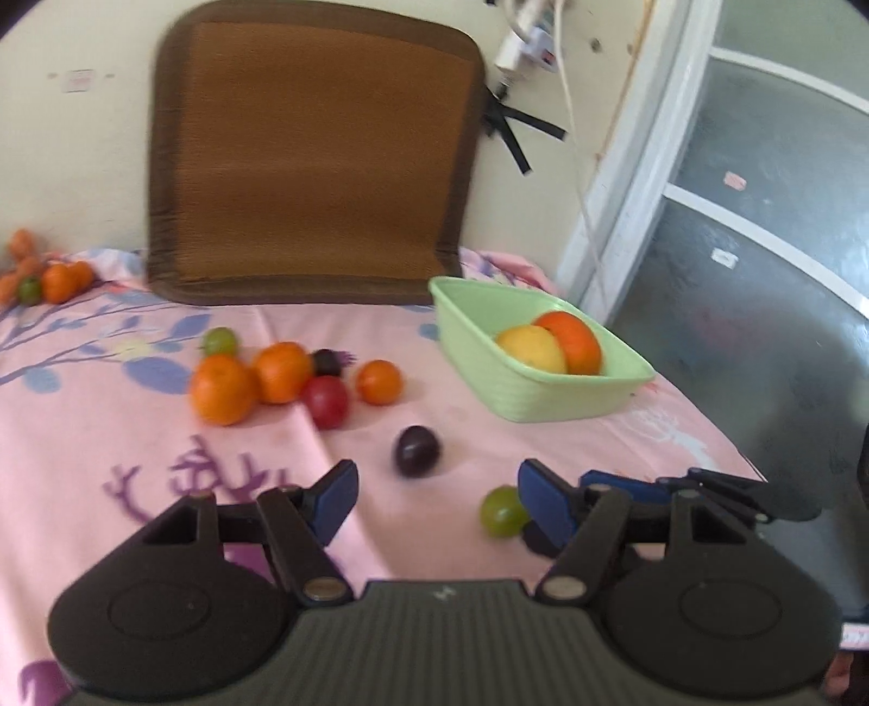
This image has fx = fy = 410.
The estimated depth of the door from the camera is 16 inches.
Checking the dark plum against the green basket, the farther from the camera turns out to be the green basket.
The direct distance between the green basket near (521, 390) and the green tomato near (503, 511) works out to 4 inches.
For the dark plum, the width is 1 inch.
